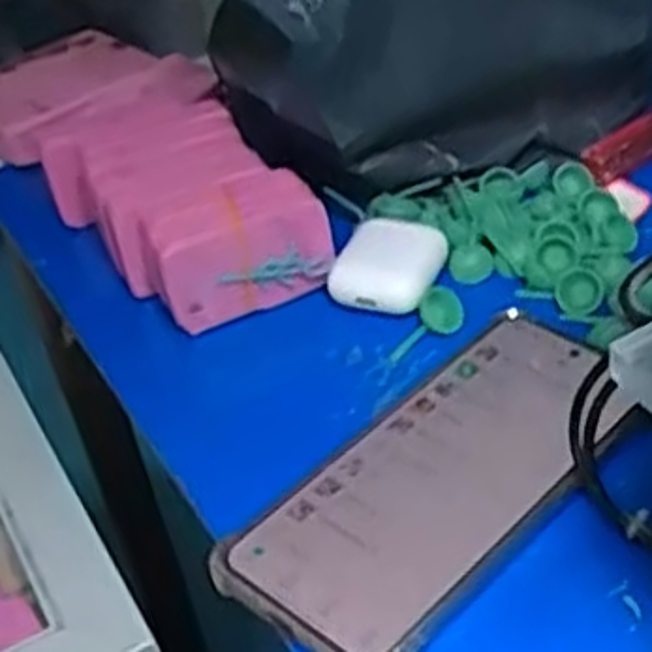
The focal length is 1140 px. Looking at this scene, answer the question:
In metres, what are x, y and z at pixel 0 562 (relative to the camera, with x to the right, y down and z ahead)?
(-0.181, 0.133, 0.675)

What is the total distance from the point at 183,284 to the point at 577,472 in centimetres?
18.2

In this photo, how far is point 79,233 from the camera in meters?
0.56

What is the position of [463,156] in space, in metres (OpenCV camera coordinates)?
(0.064, -0.079, 0.531)

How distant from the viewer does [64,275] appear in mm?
548

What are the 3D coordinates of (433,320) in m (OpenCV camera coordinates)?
(0.045, -0.002, 0.473)

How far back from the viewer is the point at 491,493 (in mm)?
376

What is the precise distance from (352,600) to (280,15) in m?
0.22

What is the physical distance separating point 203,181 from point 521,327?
15.3 centimetres

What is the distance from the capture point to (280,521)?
391 millimetres

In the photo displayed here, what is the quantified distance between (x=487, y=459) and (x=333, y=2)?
0.19 meters

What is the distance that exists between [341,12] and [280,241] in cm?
9.6

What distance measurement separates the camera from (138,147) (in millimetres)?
527

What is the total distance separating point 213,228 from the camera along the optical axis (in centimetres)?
46.9

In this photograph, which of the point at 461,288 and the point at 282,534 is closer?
the point at 282,534

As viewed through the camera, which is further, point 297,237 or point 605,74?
point 605,74

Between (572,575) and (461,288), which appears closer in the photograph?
(572,575)

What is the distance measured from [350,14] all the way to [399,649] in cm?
24.2

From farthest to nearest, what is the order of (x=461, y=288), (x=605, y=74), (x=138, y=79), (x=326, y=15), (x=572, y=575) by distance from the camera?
(x=138, y=79) > (x=605, y=74) > (x=461, y=288) > (x=326, y=15) > (x=572, y=575)

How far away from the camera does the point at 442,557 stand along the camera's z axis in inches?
14.31

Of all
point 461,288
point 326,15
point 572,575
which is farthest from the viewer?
point 461,288

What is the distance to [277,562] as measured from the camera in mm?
380

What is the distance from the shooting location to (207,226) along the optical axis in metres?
0.47
